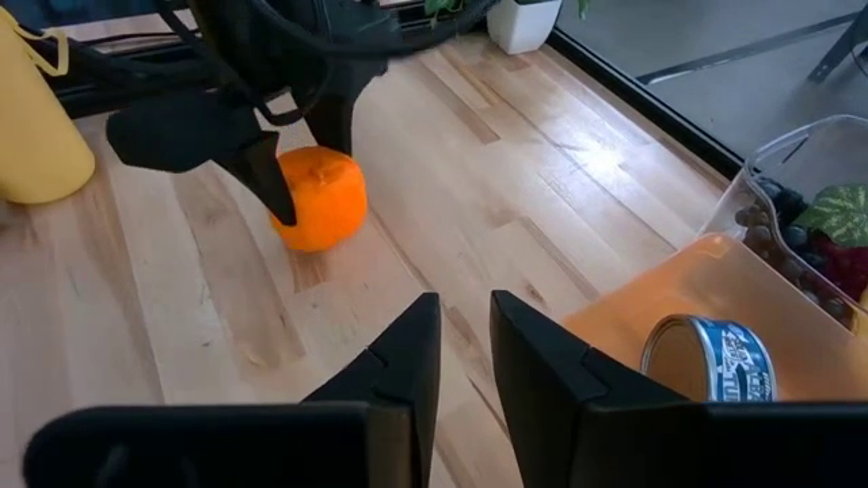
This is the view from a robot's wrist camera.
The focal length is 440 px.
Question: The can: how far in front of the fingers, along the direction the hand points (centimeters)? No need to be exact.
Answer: 10 cm

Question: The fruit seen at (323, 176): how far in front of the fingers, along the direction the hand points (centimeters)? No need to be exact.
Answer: 20 cm

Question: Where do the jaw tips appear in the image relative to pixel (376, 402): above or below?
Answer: above

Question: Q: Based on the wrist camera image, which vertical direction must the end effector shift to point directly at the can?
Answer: down

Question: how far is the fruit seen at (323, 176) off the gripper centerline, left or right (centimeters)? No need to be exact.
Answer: left: 8 cm

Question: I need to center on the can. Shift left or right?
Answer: right

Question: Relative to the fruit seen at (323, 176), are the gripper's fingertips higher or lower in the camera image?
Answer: lower

